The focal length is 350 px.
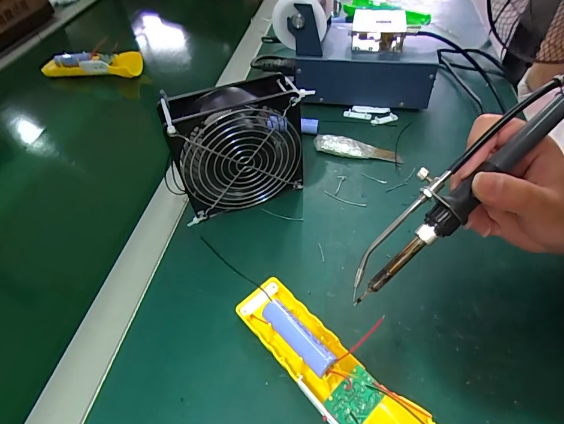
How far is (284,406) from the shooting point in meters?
0.255

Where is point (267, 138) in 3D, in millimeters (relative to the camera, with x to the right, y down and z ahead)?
(-13, -69, 327)

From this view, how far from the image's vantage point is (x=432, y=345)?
10.90 inches

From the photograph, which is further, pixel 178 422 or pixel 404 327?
pixel 404 327

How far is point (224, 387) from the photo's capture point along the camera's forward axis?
271mm

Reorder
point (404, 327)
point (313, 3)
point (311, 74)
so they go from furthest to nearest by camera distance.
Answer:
point (311, 74)
point (313, 3)
point (404, 327)

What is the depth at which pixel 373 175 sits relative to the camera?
400mm

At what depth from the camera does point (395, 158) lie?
413 mm

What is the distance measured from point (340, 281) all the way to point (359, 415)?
11.5 centimetres

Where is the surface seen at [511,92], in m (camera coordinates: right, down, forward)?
(0.331, -0.172, 0.486)

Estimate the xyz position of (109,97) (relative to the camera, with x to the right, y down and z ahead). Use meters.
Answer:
(-0.297, -0.199, 0.623)

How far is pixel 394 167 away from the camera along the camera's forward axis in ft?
1.328

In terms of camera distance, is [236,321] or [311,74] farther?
[311,74]

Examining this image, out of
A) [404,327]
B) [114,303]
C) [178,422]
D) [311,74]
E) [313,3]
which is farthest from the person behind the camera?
[311,74]

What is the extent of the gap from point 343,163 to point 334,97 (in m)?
0.114

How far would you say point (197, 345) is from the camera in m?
0.295

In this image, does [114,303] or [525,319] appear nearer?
[525,319]

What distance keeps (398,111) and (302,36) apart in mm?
160

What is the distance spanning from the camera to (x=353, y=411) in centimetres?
22.9

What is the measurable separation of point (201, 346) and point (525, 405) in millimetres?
245

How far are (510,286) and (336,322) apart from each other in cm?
15.4

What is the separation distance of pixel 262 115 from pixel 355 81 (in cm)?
20.2

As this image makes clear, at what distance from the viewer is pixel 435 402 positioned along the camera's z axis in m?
0.251
